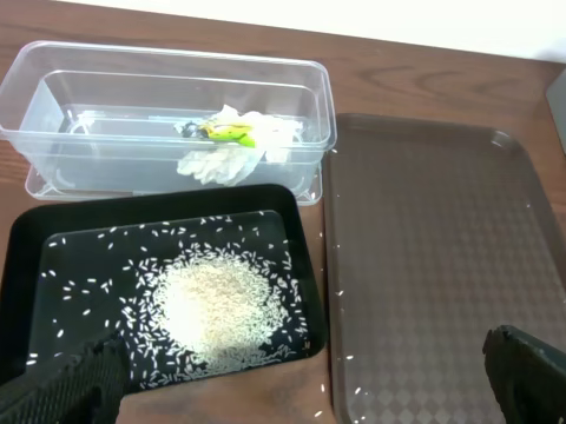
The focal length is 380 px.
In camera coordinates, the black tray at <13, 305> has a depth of 34.4 centimeters.
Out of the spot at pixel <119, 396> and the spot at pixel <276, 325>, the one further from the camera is the spot at pixel <276, 325>.
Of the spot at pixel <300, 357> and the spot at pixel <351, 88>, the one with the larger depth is the spot at pixel <351, 88>.
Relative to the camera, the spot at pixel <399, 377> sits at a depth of 36.1 centimeters.
